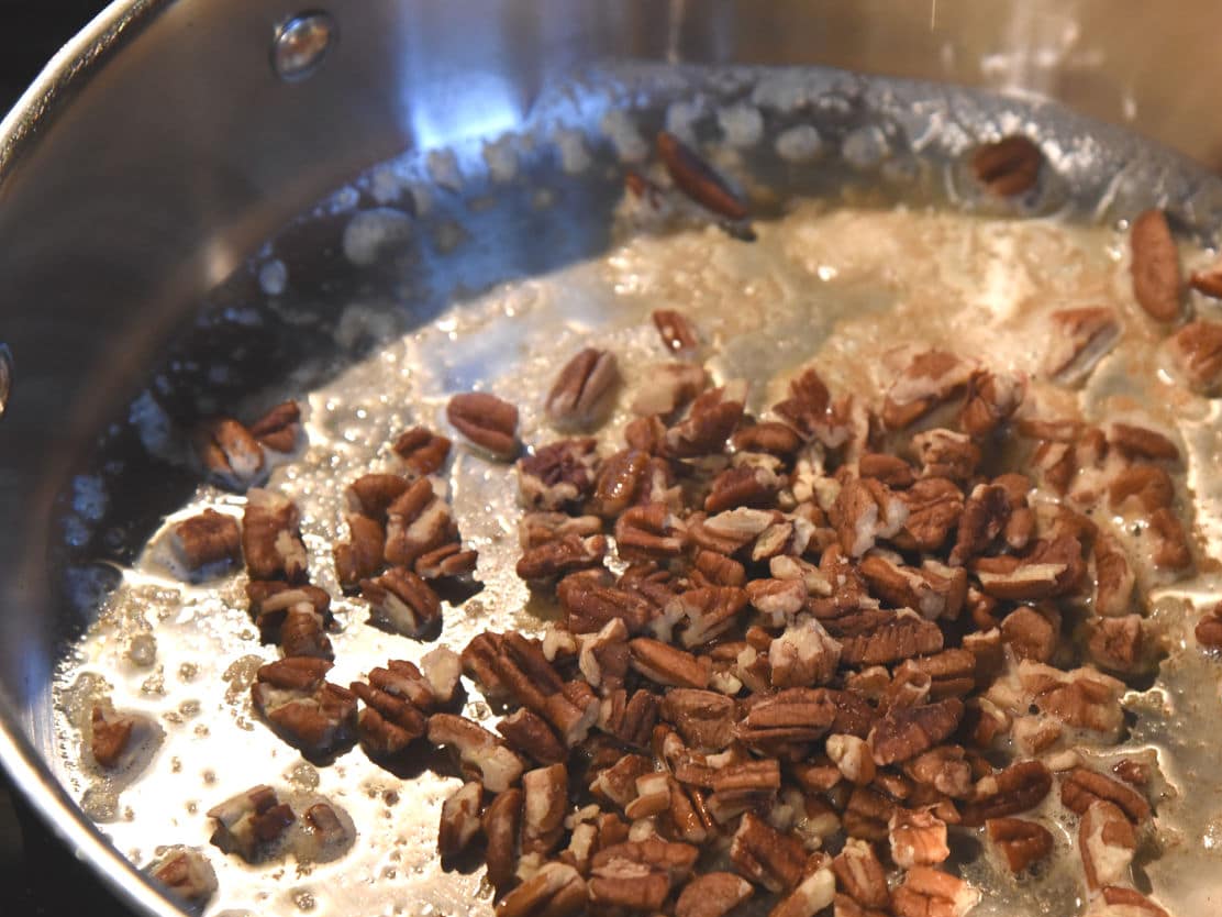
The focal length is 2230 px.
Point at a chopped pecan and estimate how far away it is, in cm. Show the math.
Pixel: (1156, 266)
Opposite edges: (1147, 210), (1164, 320)
Size in pixels = sqrt((1164 - 1147)^2 + (320 - 210)^2) = 111 px
Physical size ≈ 2.1 cm
Distance from the camera = focal length * physical size / size in pixels = 2230 * 2.1 / 111 = 42.2 cm
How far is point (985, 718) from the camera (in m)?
0.358
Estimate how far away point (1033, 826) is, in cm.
34.8
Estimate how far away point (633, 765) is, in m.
0.352
